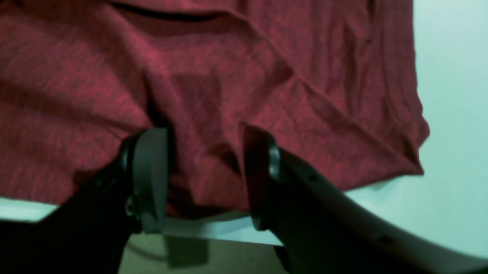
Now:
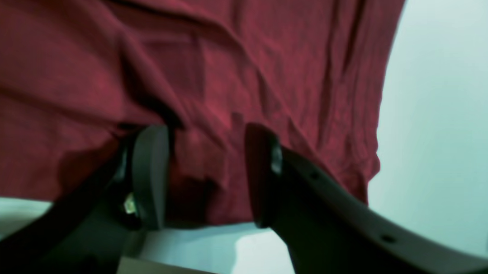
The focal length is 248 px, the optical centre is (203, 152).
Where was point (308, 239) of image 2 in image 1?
on the gripper
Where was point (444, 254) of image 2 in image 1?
on the gripper
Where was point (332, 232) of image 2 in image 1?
on the gripper
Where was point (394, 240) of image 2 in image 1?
on the gripper
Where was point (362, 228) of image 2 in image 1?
on the gripper
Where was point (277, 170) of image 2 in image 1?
on the gripper
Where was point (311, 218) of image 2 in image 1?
on the gripper
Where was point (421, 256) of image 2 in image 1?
on the gripper
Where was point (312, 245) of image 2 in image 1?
on the gripper
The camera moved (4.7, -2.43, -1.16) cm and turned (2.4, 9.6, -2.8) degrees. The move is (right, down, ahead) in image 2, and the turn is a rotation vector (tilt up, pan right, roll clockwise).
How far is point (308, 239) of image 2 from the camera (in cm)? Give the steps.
In image 1: it moves with the camera, so can't triangulate
Depth by eye ~ 7.2 cm
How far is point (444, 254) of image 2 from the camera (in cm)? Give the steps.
In image 1: it moves with the camera, so can't triangulate
Depth by eye ~ 4.8 cm
